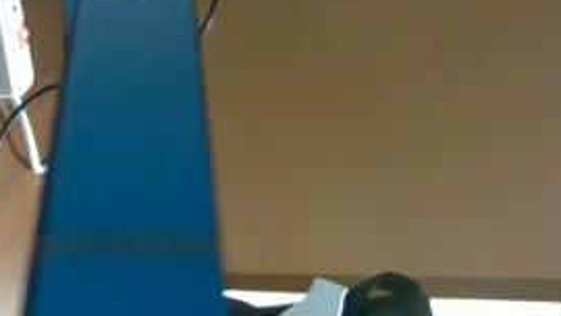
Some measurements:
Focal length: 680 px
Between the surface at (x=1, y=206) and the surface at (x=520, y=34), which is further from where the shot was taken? The surface at (x=520, y=34)
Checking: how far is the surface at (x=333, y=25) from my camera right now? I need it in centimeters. 90 centimetres
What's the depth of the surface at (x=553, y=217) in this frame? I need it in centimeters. 99 centimetres
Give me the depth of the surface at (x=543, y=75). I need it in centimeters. 92 centimetres
